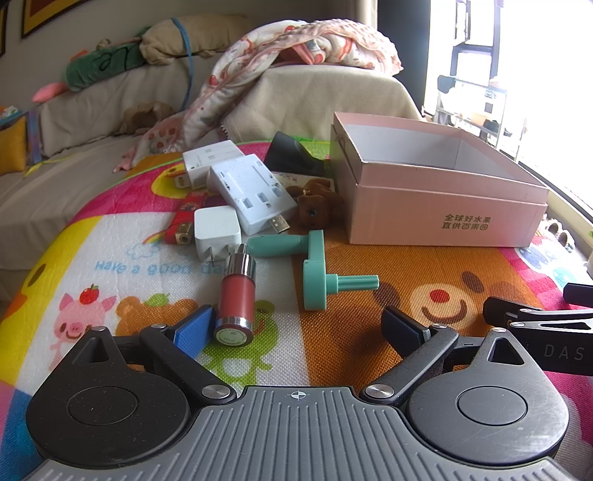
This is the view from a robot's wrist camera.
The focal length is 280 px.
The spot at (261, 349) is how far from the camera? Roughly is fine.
14 centimeters.

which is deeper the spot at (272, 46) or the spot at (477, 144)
The spot at (272, 46).

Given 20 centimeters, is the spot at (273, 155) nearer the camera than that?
No.

